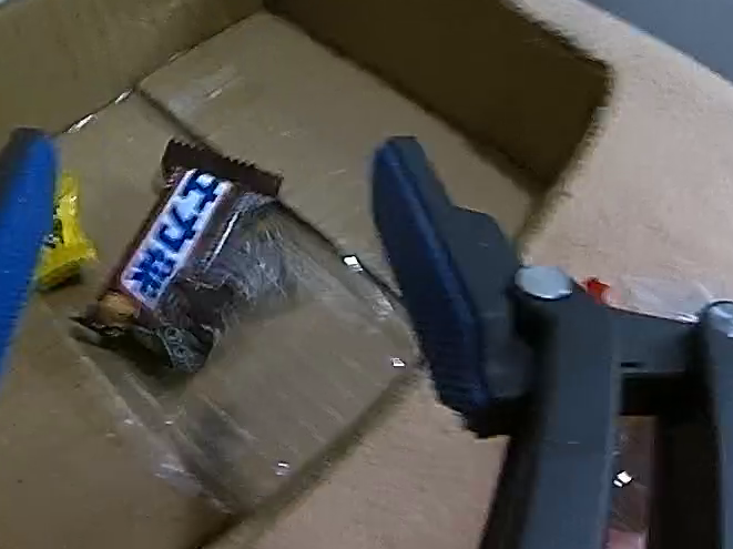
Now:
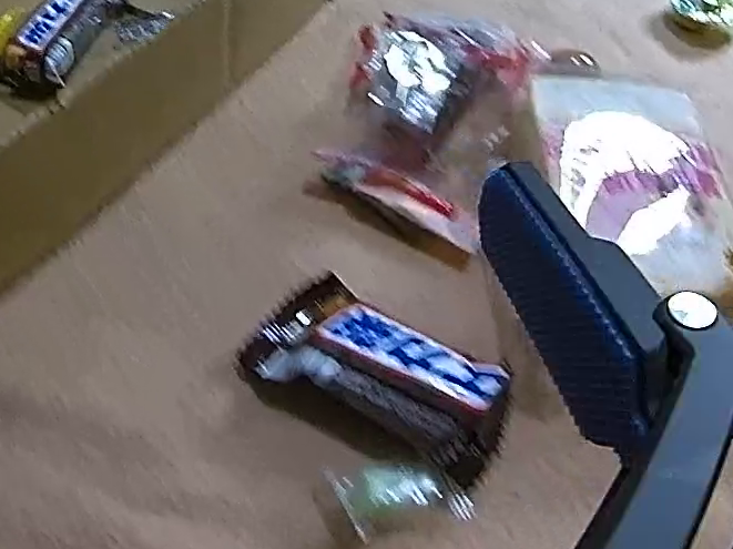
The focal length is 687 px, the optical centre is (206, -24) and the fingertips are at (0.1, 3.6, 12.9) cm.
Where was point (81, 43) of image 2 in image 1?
[213, 283]
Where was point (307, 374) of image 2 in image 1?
out of view
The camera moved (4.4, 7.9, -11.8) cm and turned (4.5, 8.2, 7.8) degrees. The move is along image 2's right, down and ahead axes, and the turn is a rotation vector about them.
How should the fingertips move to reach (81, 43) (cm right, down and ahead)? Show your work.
Same point in image 1: (213, 283)
Lens distortion: large, but it mostly cancels out here
Corrected for the turn = (213, 283) rotated by (-4.5, -8.2, -7.8) degrees = (160, 355)
Parallax in y = 355 - 43 = 312 px
Pixels from centre = 355 - (-24) = 379 px
Depth = (focal length · move down - pixels from centre · move ahead) / parallax = (687 · 7.9 - 379 · (-11.8)) / 312 = (5427.3 - (-4472.2)) / 312 = 9899.5 / 312 = 31.7 cm
Right of the camera = (x - centre x) · depth / focal length = (81 - 206) · 31.7 / 687 = -5.8 cm
Down from the camera = (y - centre y) · depth / focal length = (43 - (-24)) · 31.7 / 687 = 3.1 cm
Offset = (right, down, depth) - fingertips = (-5.8, 3.1, 31.7) - (0.1, 3.6, 12.9) = (-5.9, -0.5, 18.8) cm
Would closing now pinch that exact spot? no
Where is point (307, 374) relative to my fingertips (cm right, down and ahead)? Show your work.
Same point in image 1: out of view, so can't triangulate
Depth by eye ≈ 16.8 cm
Right of the camera ≈ 2.9 cm
Down from the camera ≈ 11.2 cm
Offset = (right, down, depth) - fingertips = (2.9, 11.2, 16.8) - (0.1, 3.6, 12.9) = (2.8, 7.6, 3.9) cm
Would closing now pinch that exact spot? no
